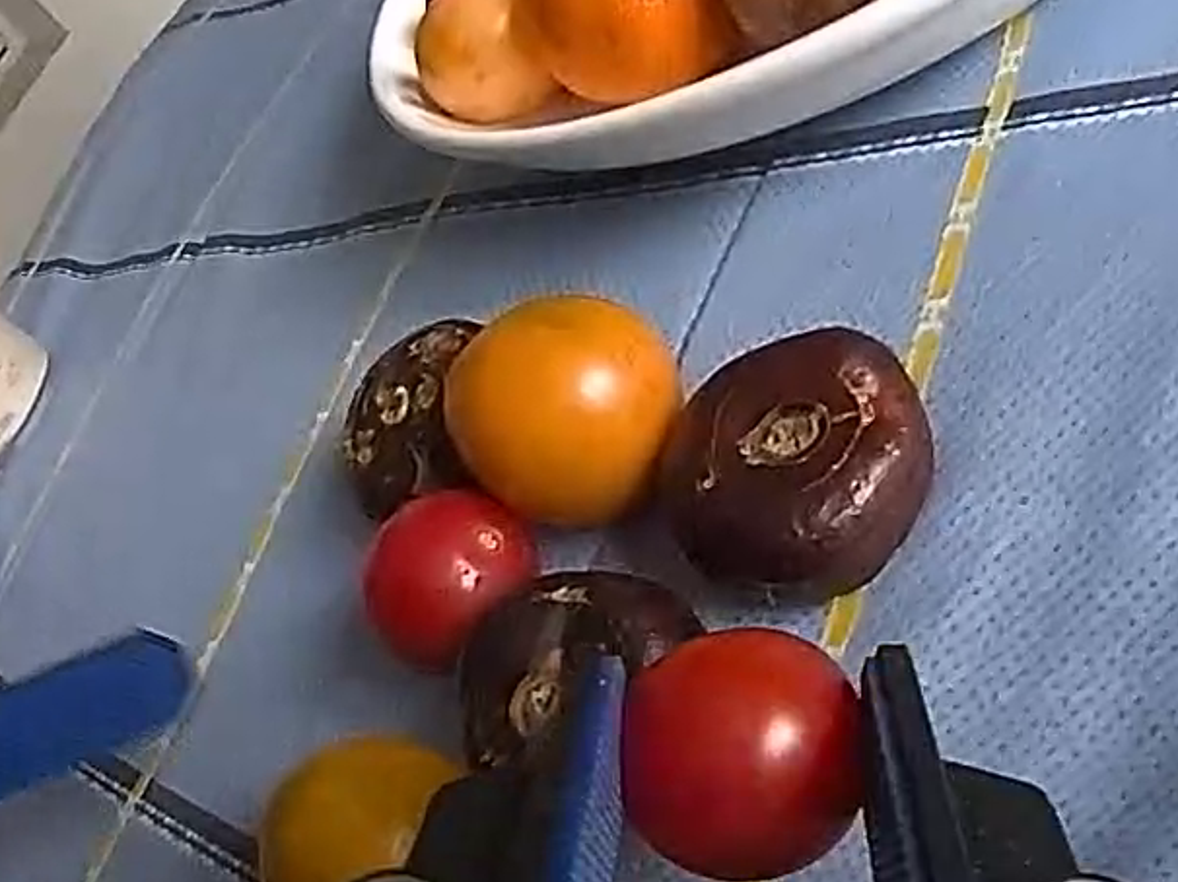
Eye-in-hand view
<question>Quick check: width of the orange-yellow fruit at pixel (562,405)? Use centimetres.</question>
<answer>~3.8 centimetres</answer>
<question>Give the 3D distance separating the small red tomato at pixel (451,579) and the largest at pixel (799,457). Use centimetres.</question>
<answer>~6.1 centimetres</answer>
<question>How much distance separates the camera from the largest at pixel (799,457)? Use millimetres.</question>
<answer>~170 millimetres</answer>
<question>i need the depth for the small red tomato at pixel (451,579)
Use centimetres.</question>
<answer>~18.8 centimetres</answer>
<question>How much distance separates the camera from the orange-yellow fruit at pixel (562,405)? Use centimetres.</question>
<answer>~18.6 centimetres</answer>
